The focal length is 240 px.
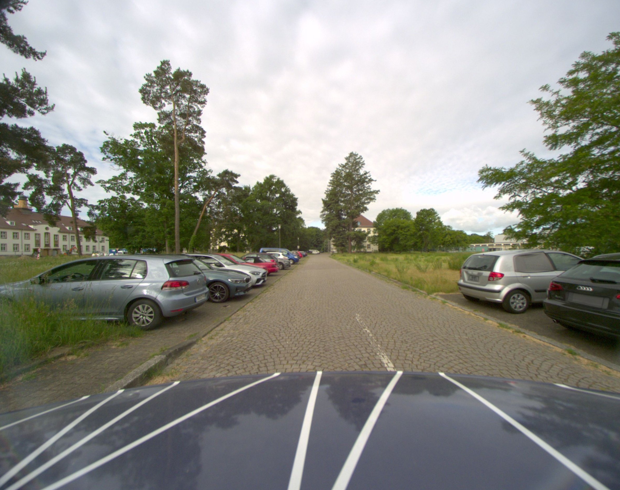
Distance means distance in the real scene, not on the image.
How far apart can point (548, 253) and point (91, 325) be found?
1176 centimetres

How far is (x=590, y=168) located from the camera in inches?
275

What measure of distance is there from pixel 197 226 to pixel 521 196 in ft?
172

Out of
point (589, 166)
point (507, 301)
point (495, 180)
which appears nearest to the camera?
point (507, 301)

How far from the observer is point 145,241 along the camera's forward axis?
66.6 meters

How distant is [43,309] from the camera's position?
13.2 feet

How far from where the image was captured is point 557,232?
347 inches

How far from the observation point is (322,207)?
7644 cm

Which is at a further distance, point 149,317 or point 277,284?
point 277,284

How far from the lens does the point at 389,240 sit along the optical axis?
7136cm

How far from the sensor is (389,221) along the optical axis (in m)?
74.2

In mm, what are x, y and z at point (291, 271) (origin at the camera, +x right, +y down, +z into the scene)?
(-1503, 2199, 19712)

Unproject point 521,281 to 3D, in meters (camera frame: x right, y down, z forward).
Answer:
(4.89, 0.85, 5.25)

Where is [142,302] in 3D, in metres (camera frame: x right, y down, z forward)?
(-3.19, 1.11, 4.65)

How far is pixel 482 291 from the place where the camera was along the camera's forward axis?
222 inches

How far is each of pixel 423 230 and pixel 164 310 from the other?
60376 millimetres

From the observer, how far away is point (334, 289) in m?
10.2

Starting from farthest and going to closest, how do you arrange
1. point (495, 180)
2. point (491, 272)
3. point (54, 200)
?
point (54, 200), point (495, 180), point (491, 272)

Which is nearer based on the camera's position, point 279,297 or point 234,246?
point 279,297

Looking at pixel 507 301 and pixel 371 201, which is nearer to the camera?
pixel 507 301

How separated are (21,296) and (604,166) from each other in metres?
14.1

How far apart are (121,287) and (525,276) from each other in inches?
343

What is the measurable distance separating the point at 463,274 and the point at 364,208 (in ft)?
196
